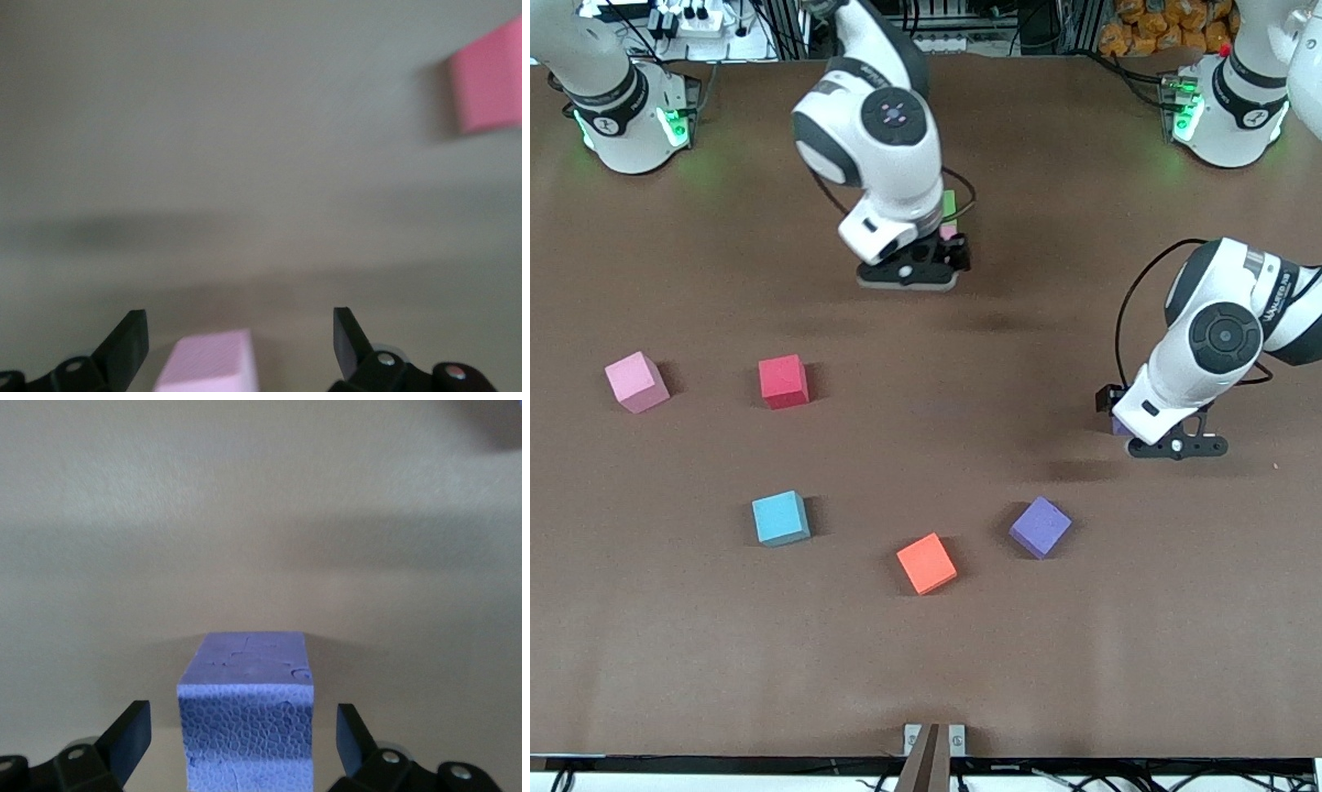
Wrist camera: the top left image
Not the pixel distance, the real one: how far is the surface at x=244, y=297 from the pale pink cube @ x=210, y=361?
1: 125 mm 2: 58 mm 3: 27 mm
Answer:
2
am i right that the surface at x=67, y=281 is further from camera than the pale pink cube @ x=210, y=361
1: No 2: Yes
Answer:
2
Compare the surface at x=375, y=364 with the surface at x=277, y=99: which one is closer to the camera?
1: the surface at x=375, y=364 2: the surface at x=277, y=99
Answer:
1
How far does the surface at x=244, y=297 lie from the point of view of this shot?
1: 513 mm 2: 259 mm
Answer:
2
